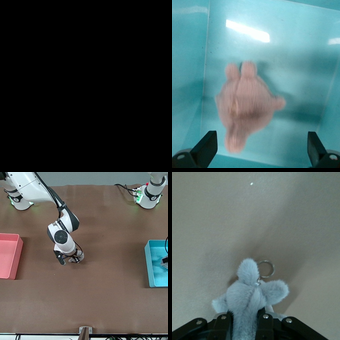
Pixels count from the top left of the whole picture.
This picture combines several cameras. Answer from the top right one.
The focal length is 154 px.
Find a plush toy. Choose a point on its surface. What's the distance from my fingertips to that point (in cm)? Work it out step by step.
Where the fingertips would meet: at (262, 140), depth ≈ 16.4 cm
Plush toy: at (247, 104), depth ≈ 20.8 cm
Ahead = object depth - fingertip depth = 20.8 - 16.4 = 4.4 cm
Right of the fingertips ≈ -2.3 cm
Down from the fingertips ≈ -3.3 cm
Distance = √(ahead² + right² + down²) = √(4.4² + (-2.3)² + (-3.3)²) = 6.0 cm
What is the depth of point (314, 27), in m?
0.239
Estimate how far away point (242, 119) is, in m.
0.208
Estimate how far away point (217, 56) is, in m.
0.257
